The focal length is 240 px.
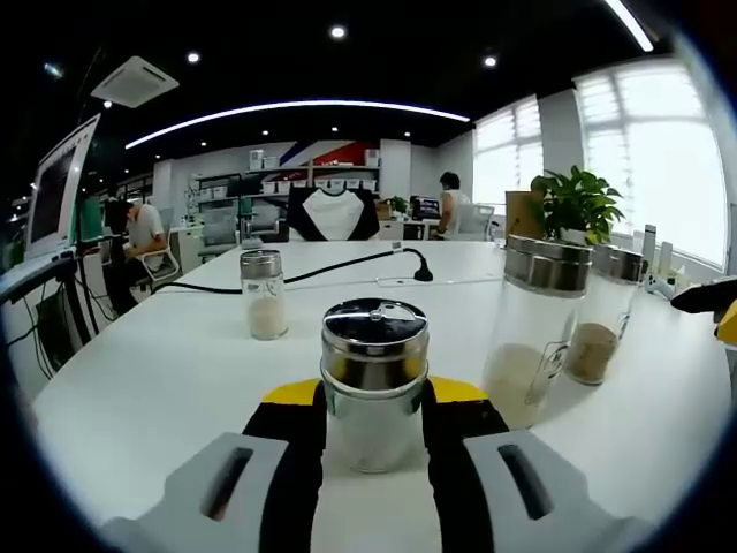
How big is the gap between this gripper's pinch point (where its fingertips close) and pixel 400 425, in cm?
4.0

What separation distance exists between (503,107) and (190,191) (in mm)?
6197

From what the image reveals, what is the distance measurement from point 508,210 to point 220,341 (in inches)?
39.83

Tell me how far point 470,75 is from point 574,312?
3.664m

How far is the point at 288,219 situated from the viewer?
3.426ft

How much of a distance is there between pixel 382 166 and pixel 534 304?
5200mm

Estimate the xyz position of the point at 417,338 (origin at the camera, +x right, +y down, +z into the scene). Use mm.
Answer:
(14, 22, 81)

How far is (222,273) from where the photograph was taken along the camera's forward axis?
46.7cm

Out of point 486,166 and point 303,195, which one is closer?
point 303,195

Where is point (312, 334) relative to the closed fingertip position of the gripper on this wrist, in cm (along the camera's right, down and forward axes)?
(-6.6, 1.4, 12.2)

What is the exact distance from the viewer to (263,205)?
15.026 feet

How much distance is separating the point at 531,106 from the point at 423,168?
120.66 inches

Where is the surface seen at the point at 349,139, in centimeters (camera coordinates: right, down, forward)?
(-60.1, -293.1, 471.5)

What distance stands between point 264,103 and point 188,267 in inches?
100.72

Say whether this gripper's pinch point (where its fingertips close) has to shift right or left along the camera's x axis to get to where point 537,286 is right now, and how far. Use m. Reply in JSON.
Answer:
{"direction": "right", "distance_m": 0.080}

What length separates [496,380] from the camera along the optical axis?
12.0 cm

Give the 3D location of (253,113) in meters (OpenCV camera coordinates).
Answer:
(-2.355, -3.069, 3.445)

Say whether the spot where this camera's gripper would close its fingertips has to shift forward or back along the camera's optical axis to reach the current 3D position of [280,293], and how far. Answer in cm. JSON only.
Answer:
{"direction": "forward", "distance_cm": 10.7}

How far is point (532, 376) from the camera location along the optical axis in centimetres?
10.4

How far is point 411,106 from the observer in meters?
3.016

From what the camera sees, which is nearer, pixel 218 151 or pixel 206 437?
pixel 206 437

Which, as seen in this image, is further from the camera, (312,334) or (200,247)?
(200,247)

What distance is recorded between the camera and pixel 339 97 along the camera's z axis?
10.378 feet

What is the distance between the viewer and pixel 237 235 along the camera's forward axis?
8.334ft

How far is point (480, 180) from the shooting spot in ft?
11.992

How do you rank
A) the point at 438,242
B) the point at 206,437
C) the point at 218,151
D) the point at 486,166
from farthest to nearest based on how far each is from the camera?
the point at 218,151 → the point at 486,166 → the point at 438,242 → the point at 206,437

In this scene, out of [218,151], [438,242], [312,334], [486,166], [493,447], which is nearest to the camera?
[493,447]
